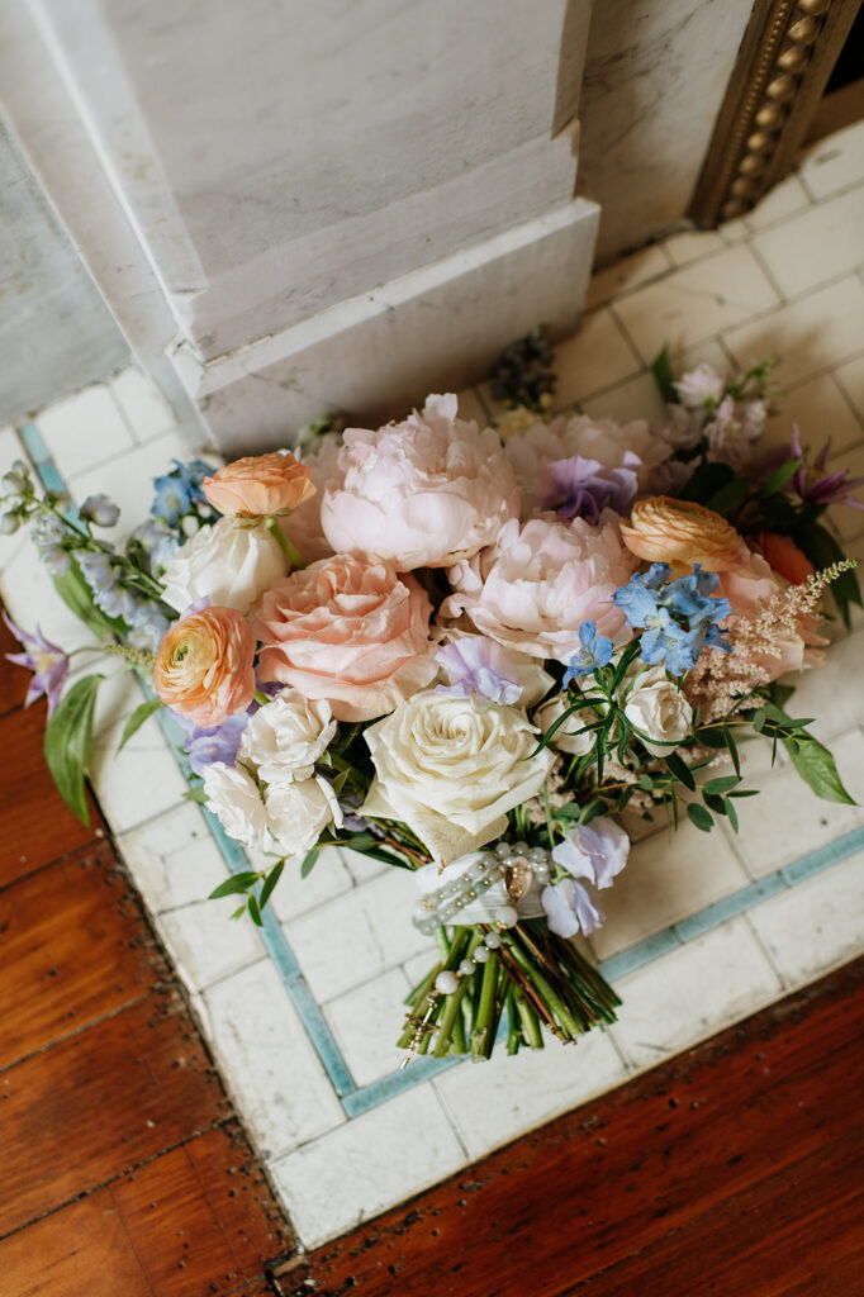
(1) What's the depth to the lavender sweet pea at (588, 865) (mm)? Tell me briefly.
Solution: 600 millimetres or so.
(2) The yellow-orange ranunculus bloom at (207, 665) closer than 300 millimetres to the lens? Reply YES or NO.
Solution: NO.
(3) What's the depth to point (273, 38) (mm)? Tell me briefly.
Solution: 519 millimetres, roughly.
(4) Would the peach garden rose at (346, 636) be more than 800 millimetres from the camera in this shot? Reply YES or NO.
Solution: NO.
